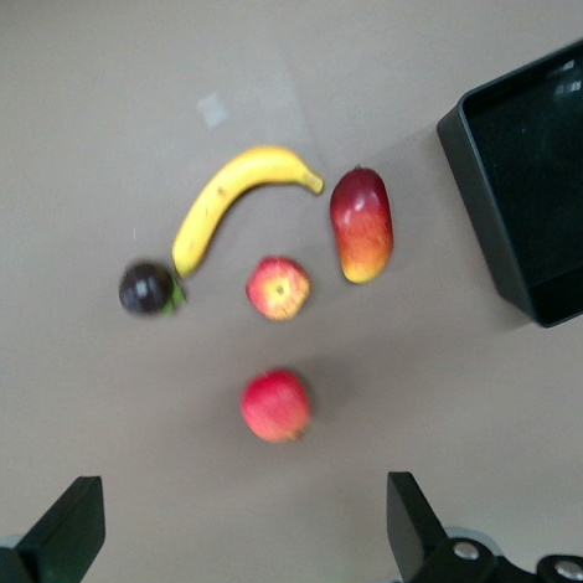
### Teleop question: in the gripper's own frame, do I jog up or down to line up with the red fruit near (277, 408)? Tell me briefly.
It's down.

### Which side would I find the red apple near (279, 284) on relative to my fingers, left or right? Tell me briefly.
Right!

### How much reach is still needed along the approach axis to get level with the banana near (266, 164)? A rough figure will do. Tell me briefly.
352 millimeters ahead.

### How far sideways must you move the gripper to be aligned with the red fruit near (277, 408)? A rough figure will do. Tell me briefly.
Something like 7 millimeters to the right.

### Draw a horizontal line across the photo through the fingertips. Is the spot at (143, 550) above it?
No.

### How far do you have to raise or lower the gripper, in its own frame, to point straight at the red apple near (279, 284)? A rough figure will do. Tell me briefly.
Shift 51 millimeters up.

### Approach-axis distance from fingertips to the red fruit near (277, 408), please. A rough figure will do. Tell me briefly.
Approx. 357 millimeters.

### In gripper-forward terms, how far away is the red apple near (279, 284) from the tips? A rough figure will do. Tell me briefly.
351 millimeters along the approach axis.

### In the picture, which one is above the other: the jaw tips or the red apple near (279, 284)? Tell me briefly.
The red apple near (279, 284) appears above the jaw tips in the picture.

